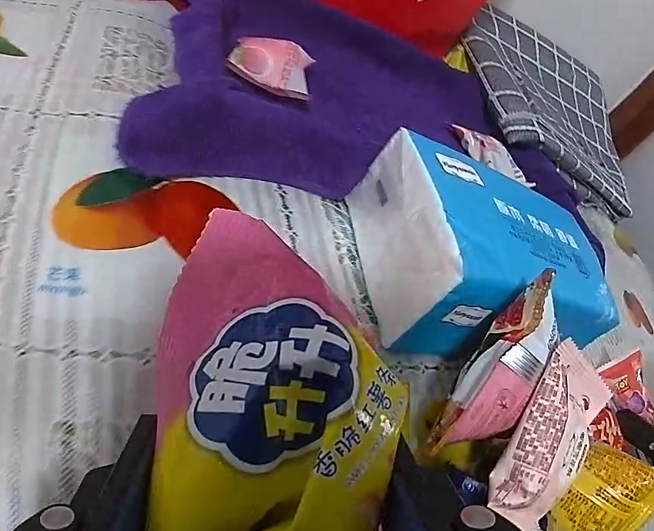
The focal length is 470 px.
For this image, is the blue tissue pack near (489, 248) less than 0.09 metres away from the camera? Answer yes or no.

no

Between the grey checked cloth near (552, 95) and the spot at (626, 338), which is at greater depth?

the grey checked cloth near (552, 95)

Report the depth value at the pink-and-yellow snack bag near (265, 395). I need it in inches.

about 3.4 inches

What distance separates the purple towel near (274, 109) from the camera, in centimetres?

about 20.5 centimetres

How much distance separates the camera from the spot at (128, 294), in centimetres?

about 15.5 centimetres

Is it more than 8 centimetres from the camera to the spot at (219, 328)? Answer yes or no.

yes

